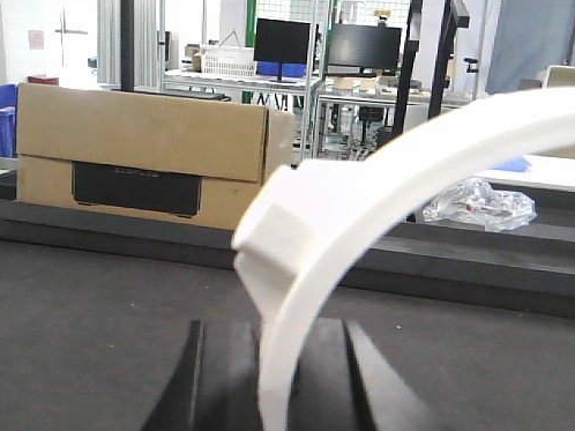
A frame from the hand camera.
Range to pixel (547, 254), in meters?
1.126 m.

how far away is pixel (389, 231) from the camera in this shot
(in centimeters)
112.3 cm.

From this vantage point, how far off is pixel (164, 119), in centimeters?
97.7 cm.

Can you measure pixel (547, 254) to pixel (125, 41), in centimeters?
148.0 cm.

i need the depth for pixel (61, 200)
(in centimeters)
103.9 cm.

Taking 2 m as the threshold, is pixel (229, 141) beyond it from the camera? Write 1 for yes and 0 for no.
0

